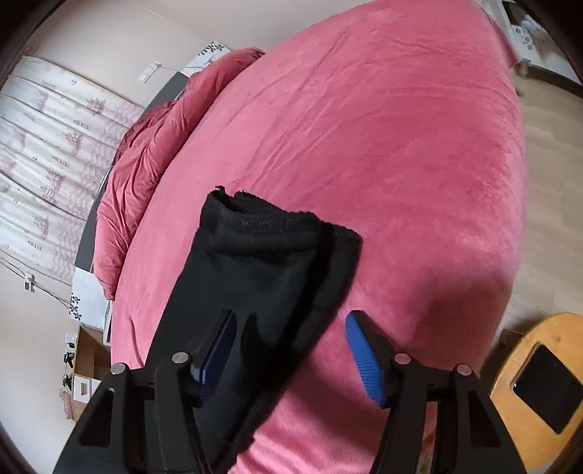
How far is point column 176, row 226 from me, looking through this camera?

Maybe 0.414m.

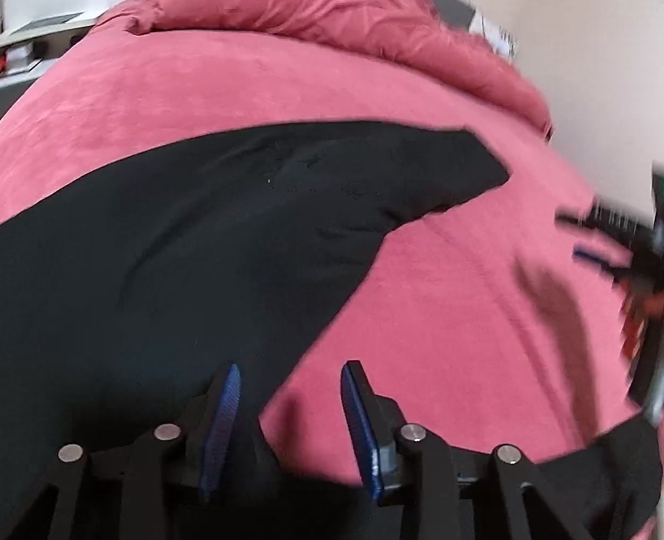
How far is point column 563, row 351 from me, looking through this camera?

Maybe 0.258m.

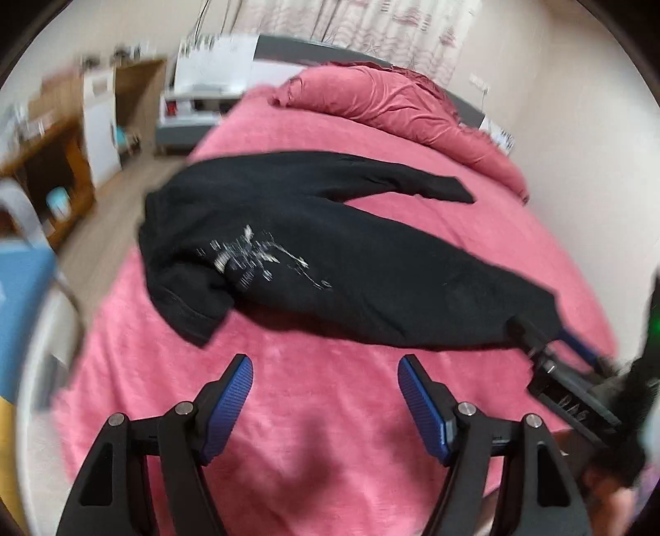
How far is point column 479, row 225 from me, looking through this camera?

Maybe 0.557m.

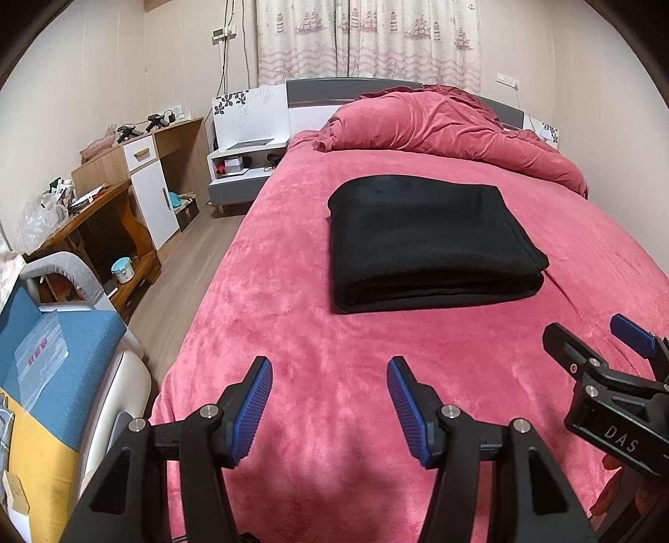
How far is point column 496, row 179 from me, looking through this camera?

Maybe 0.771m.

